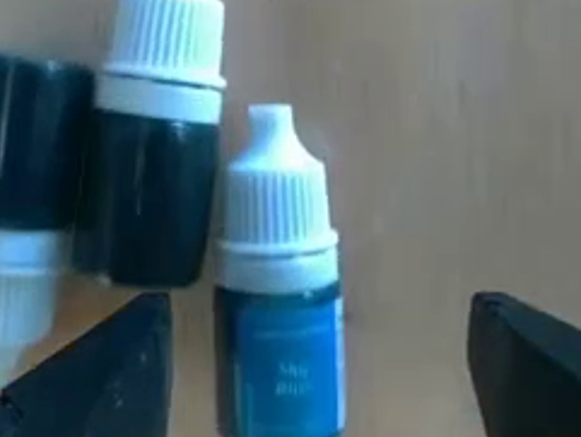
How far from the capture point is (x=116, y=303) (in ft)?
0.415

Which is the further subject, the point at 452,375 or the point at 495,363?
the point at 452,375

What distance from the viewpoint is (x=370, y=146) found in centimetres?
12.4

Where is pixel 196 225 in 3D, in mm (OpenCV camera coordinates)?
(-13, 1, 107)

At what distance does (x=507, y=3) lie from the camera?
0.121m

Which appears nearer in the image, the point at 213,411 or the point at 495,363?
the point at 495,363

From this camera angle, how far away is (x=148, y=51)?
0.337 ft

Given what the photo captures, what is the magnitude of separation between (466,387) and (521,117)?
0.146 feet

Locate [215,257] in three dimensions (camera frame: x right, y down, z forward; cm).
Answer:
(-1.2, 0.6, 12.4)

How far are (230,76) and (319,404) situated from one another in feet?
0.166

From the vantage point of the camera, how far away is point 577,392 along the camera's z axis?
80mm

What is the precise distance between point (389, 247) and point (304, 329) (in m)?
0.025

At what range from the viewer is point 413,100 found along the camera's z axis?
123mm

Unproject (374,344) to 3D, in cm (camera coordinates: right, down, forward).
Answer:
(1.4, 2.0, 12.9)

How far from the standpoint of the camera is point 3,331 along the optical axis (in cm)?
10.8

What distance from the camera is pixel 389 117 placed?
0.404 ft

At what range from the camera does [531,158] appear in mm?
125

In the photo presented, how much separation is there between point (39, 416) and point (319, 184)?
0.171 feet

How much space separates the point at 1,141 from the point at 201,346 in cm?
4.7

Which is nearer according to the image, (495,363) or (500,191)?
(495,363)
